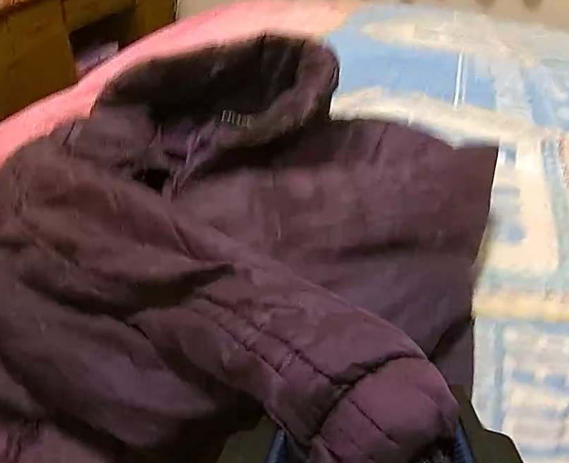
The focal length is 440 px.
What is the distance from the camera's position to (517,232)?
10.75 inches

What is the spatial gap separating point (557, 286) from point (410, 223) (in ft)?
0.337

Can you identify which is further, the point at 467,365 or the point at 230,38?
the point at 230,38

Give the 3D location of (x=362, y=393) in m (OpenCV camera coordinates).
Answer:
(0.017, 0.036, 0.091)

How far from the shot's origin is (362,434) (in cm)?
8.6

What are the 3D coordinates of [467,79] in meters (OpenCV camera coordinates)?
(0.236, -0.212, 0.533)

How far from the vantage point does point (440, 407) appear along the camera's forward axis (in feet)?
0.283

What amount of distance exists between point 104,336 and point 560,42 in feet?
3.458

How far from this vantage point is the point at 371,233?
0.231 m

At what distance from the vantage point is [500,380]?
0.187 metres

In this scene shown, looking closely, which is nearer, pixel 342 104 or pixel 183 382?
pixel 183 382

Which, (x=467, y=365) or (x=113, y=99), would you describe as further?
(x=113, y=99)

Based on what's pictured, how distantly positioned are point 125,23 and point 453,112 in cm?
192.8

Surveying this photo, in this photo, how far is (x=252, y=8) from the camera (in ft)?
3.291

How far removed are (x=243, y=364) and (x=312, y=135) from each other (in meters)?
0.253

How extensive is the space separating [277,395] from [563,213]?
292 millimetres

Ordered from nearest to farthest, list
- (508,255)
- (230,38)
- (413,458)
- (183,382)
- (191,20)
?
1. (413,458)
2. (183,382)
3. (508,255)
4. (230,38)
5. (191,20)

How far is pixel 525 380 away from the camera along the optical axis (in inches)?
7.26

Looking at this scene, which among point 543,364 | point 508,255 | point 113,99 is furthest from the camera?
point 113,99

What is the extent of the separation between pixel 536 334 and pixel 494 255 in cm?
6.6

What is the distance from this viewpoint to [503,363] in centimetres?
19.4

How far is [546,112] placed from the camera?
448 mm

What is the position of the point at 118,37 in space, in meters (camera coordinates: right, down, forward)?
(-0.847, -0.953, 1.906)
